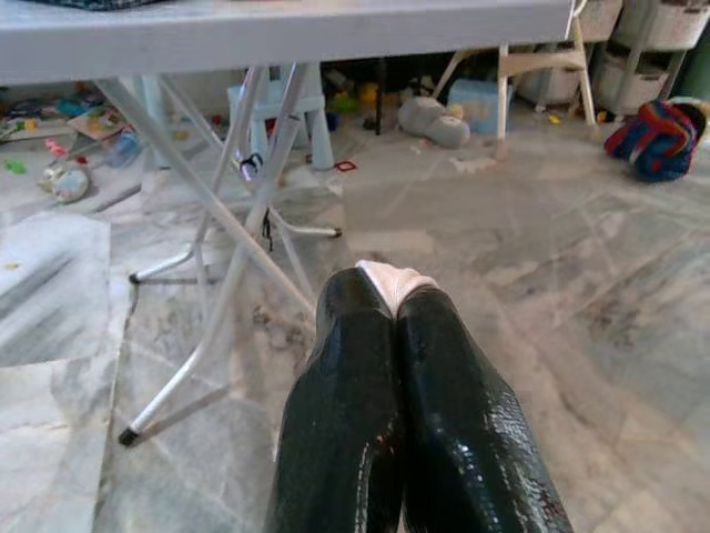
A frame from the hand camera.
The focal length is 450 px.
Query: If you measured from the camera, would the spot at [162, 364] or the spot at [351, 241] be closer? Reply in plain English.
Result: Of the spot at [162, 364] and the spot at [351, 241], the one in front from the camera's view is the spot at [162, 364].
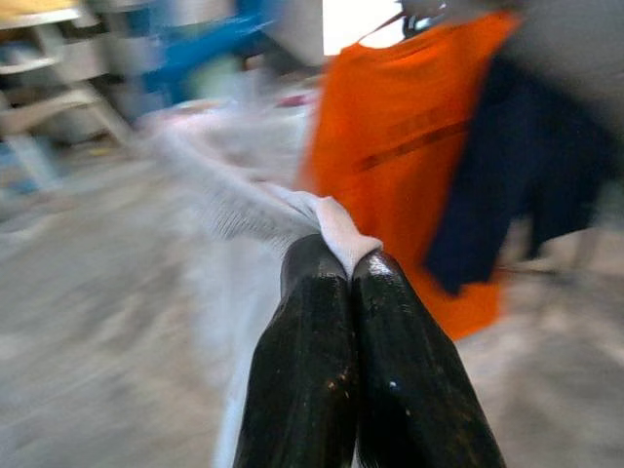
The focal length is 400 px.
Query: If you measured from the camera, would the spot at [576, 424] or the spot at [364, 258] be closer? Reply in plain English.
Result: Of the spot at [576, 424] and the spot at [364, 258], the one in front from the camera's view is the spot at [364, 258].
